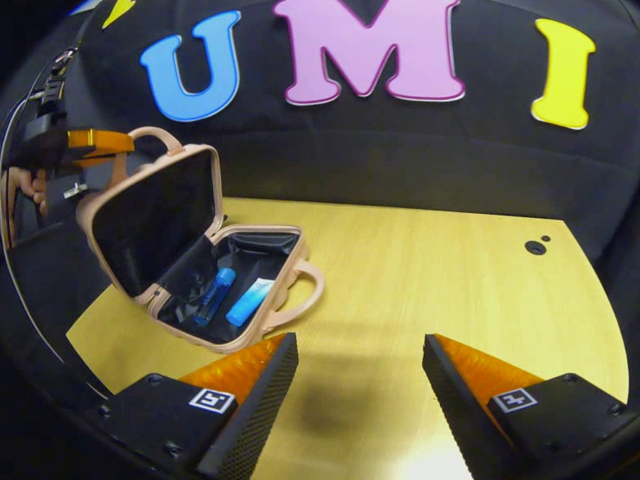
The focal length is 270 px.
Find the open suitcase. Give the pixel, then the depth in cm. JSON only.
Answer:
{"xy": [237, 273], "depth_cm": 56.3}

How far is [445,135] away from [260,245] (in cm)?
48.0

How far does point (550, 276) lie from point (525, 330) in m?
0.167

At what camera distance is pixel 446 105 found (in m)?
0.394

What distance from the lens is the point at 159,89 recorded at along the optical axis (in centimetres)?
48.7

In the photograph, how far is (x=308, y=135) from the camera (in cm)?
54.7

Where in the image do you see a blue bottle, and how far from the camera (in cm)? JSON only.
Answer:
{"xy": [214, 295], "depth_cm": 50.0}

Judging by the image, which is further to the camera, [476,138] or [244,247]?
[244,247]

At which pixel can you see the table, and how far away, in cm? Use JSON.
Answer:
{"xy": [419, 293], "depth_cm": 43.0}

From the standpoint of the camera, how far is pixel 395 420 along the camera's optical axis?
0.255m

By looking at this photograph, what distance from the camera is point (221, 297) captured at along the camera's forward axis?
0.507 m

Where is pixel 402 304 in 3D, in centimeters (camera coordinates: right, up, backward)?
(13.9, -12.7, -42.0)

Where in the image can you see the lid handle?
(173, 141)

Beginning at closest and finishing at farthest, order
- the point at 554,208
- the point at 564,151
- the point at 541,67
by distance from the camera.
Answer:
the point at 541,67
the point at 564,151
the point at 554,208

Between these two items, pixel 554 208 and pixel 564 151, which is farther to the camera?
pixel 554 208

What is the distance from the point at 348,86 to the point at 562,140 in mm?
485

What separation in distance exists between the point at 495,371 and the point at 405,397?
10.54 inches

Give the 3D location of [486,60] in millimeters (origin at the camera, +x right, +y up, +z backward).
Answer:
(290, 373, -290)

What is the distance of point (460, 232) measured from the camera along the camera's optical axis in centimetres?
54.0

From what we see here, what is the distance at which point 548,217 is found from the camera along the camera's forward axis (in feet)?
1.612

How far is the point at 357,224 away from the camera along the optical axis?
2.091ft
